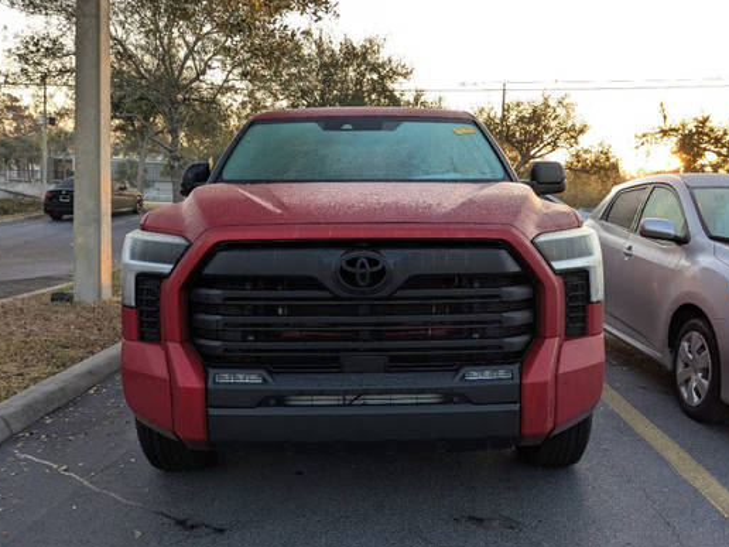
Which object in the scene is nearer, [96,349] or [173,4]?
[96,349]

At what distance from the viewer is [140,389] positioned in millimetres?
3135

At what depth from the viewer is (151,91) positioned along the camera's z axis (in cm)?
2714

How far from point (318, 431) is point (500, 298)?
912mm

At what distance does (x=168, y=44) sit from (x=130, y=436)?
23328 mm

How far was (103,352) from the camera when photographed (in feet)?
19.7

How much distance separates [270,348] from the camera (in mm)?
2968

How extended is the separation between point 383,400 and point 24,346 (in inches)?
170

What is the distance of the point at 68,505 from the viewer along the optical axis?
11.1ft

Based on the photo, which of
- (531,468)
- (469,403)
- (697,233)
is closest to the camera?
(469,403)

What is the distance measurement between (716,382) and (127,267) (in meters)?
3.47

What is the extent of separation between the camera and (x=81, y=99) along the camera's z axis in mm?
8223

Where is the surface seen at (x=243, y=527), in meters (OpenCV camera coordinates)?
(-0.52, 1.10, 3.14)

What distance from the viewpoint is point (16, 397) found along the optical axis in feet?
15.4

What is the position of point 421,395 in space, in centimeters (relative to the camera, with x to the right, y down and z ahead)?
(23, 49, 293)

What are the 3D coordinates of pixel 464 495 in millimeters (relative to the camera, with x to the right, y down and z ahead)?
(478, 1065, 3466)

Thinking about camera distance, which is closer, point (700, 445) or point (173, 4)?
point (700, 445)

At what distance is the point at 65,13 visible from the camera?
2048 centimetres

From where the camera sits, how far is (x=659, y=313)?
5260 mm

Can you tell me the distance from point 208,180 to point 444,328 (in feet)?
6.76

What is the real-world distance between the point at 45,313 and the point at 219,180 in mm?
4372

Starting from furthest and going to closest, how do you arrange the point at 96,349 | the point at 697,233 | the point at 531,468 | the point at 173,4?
the point at 173,4
the point at 96,349
the point at 697,233
the point at 531,468

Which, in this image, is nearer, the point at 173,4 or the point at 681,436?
the point at 681,436
